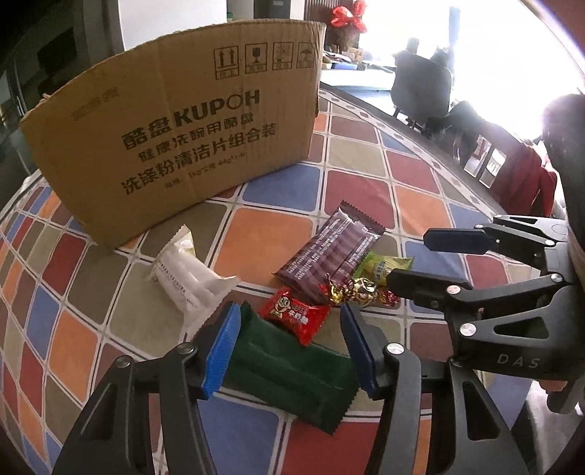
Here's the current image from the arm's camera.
- From where this photo was taken, how far away is the spot at x=424, y=227?
1. 10.1 centimetres 2. 5.3 centimetres 3. 19.3 centimetres 4. 36.9 centimetres
- 3
- Tell me the distance between the camera and the spot at x=312, y=186.
1. 9.4 centimetres 2. 14.1 centimetres 3. 21.2 centimetres 4. 31.7 centimetres
- 3
- Quick check: how far is the spot at x=245, y=94 from the spot at x=128, y=271?
1. 16.8 centimetres 2. 23.9 centimetres
- 1
